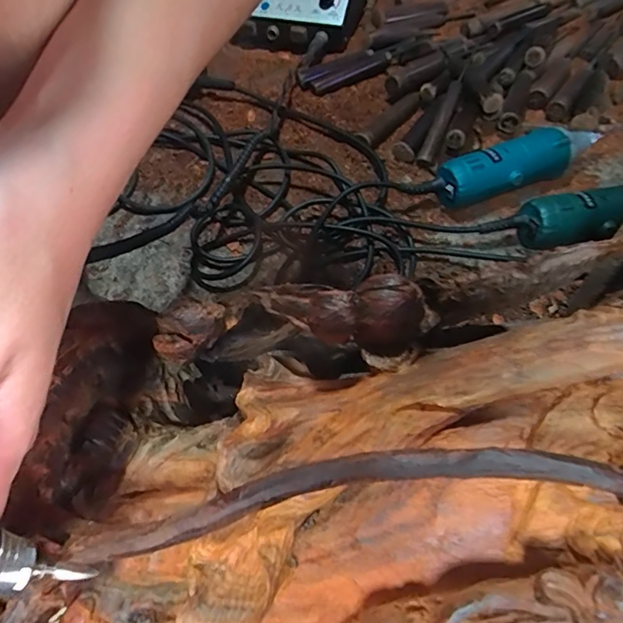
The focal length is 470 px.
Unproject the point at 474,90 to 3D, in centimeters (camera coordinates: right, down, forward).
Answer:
(19.5, -26.4, 56.5)

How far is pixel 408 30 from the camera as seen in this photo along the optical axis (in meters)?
0.700

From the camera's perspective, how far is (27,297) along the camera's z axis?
133 mm

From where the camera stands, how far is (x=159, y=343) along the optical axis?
8.27 inches

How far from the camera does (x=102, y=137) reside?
154 millimetres

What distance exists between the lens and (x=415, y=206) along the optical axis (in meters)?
0.532

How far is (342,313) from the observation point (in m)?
0.184

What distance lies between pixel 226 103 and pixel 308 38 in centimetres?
16.2

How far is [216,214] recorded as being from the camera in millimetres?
534

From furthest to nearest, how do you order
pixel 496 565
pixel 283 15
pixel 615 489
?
pixel 283 15, pixel 496 565, pixel 615 489

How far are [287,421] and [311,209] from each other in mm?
385

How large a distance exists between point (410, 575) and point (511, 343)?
0.087 meters

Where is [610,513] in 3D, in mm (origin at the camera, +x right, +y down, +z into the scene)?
(87, 59, 137)

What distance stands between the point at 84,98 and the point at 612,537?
0.686 ft

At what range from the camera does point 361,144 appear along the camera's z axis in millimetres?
571

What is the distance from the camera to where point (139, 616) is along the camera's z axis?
0.187 metres

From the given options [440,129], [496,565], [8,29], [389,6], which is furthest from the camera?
[389,6]

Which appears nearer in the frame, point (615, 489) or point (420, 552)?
point (615, 489)

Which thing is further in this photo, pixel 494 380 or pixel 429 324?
pixel 429 324

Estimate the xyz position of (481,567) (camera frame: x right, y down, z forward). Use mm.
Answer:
(52, 79, 145)

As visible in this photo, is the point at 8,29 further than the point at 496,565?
Yes

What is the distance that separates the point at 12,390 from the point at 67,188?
0.206ft

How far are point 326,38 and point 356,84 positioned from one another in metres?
0.091
